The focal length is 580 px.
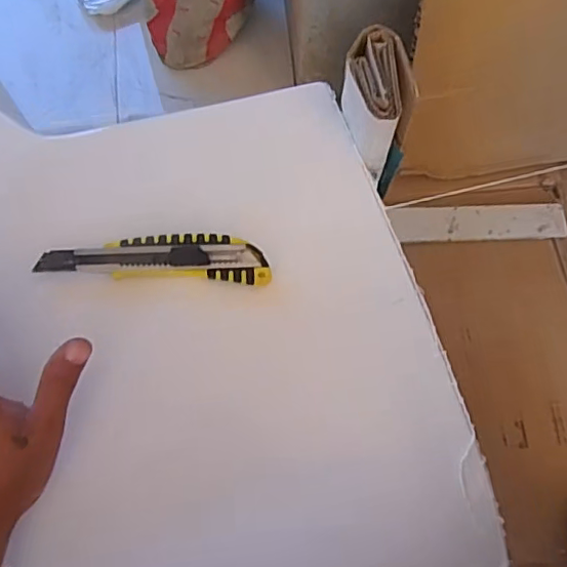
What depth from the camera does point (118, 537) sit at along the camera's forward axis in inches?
18.50

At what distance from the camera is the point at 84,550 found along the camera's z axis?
1.488 ft

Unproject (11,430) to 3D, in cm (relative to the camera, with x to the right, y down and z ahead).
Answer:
(-16.7, 8.7, 36.3)

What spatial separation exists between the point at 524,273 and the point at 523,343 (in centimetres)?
9.6

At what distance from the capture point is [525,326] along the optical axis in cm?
77.4

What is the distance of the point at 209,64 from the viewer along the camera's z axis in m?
0.917

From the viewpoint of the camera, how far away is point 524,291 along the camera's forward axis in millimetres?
789

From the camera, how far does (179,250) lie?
17.72 inches

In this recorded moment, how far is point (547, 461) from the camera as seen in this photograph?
2.391 ft

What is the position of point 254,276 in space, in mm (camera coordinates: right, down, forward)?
(-23, -9, 456)

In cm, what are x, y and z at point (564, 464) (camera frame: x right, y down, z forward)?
(32.4, 20.3, 72.8)

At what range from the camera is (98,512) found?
18.08 inches

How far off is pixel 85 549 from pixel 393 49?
0.454 meters

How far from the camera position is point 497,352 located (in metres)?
0.763

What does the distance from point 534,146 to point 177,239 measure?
574 mm
